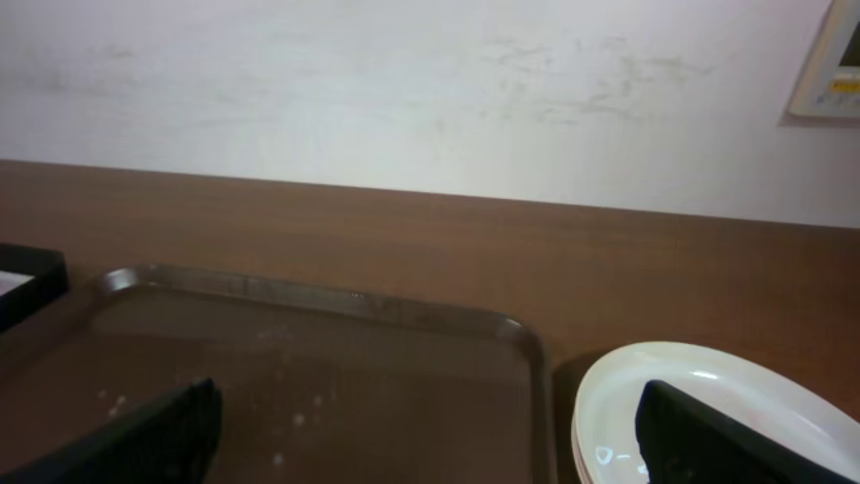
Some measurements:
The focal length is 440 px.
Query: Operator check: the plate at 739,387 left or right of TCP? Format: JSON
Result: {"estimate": "right"}
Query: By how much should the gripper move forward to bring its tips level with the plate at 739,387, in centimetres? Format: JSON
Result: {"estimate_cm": 16.6}
